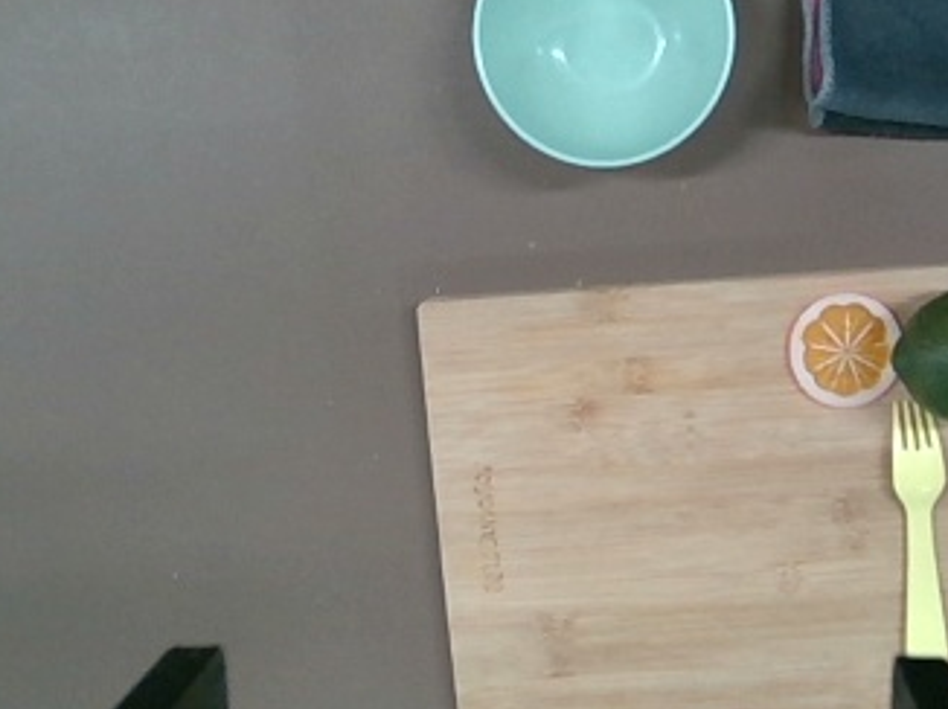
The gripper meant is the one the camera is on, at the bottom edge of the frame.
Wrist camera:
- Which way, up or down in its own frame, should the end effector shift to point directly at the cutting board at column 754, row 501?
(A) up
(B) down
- (B)
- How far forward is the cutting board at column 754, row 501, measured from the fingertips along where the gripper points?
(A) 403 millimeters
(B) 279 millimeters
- (A)
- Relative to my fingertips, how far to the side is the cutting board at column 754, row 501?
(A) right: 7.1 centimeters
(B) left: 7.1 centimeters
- (A)
